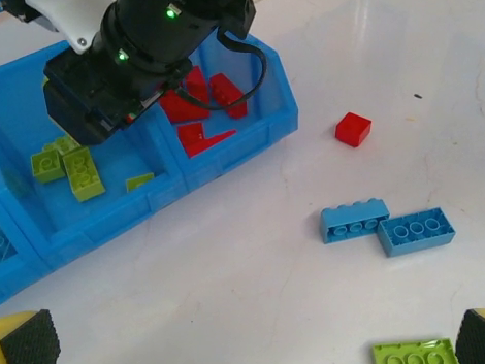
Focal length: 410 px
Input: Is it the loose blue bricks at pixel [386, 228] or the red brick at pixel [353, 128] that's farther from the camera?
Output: red brick
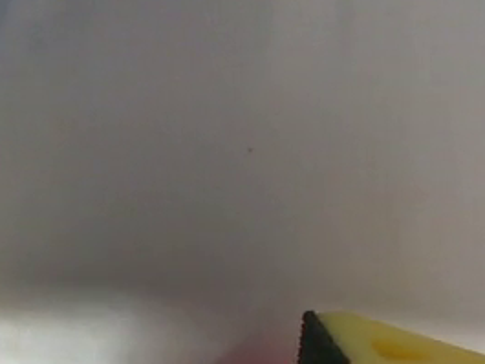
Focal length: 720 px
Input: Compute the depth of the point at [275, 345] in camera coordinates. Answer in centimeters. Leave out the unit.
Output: 11.2
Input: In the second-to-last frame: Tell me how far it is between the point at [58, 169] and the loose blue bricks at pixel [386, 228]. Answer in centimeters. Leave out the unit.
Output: 37.3
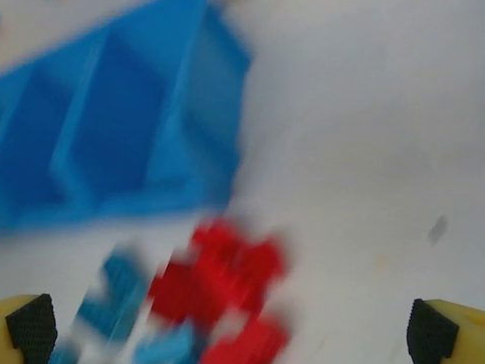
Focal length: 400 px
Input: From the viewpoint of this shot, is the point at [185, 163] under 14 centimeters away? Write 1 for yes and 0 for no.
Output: 0
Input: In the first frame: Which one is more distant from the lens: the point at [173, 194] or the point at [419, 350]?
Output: point at [173, 194]
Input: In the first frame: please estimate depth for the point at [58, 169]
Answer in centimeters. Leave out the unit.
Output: 48.0
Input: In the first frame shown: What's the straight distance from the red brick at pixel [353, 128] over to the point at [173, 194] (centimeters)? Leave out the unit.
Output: 22.4
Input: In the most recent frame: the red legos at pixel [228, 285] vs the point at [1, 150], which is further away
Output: point at [1, 150]
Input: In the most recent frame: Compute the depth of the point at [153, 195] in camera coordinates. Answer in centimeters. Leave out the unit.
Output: 38.6
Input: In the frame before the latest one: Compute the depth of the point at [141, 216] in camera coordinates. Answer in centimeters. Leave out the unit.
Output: 10.4
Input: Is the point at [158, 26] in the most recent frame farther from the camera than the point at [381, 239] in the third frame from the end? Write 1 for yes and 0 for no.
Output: 1
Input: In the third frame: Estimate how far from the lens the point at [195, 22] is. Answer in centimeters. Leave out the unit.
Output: 38.8
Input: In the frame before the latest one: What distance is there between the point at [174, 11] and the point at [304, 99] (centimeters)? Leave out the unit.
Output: 2.2
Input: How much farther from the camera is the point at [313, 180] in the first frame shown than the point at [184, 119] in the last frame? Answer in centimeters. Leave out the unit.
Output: 11.3
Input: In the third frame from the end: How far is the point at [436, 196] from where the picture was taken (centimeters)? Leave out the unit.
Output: 43.2
